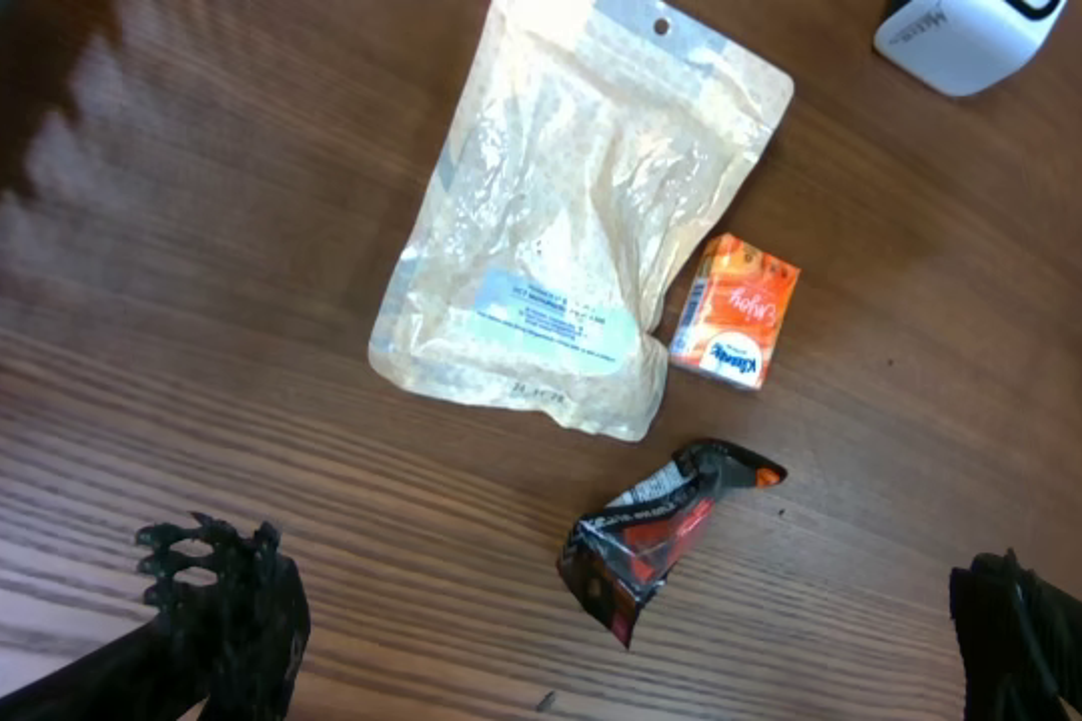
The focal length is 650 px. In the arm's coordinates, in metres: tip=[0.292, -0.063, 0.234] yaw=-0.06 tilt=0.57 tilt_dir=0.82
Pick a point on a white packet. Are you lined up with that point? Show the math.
White packet: at (620, 109)
Spot straight below the gripper: (449, 414)
Error right in the image ≈ 0.080 m
Error up in the image ≈ 0.153 m
Image right, in the arm's axes = (cos(yaw), sin(yaw)) = (cos(-0.06), sin(-0.06)) = (0.998, -0.060)
Image up, in the arm's axes = (-sin(yaw), cos(yaw)) = (0.060, 0.998)
Move = error right · image right + error up · image up = 0.080 · (0.998, -0.060) + 0.153 · (0.060, 0.998) = (0.089, 0.148) m
New position = tip + move = (0.292, -0.063) + (0.089, 0.148) = (0.381, 0.085) m
Length of the move = √(0.089² + 0.148²) = 0.173 m
Lined up (within 0.02 m)? 0.173 ≥ 0.02, so no
